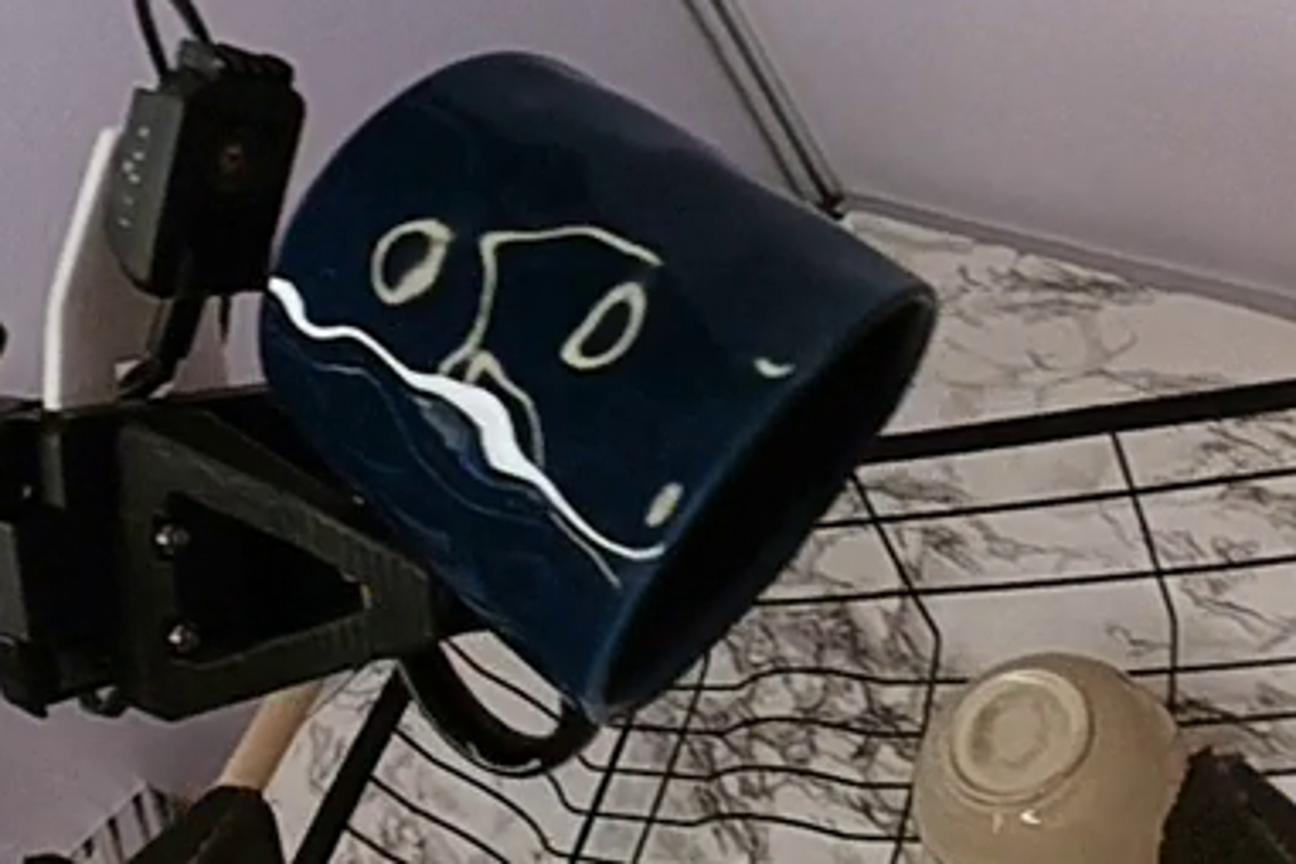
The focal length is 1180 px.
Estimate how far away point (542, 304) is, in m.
0.17
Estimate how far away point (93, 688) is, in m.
0.21
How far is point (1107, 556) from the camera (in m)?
0.55
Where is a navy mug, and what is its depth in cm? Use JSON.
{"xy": [600, 362], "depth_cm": 16.2}
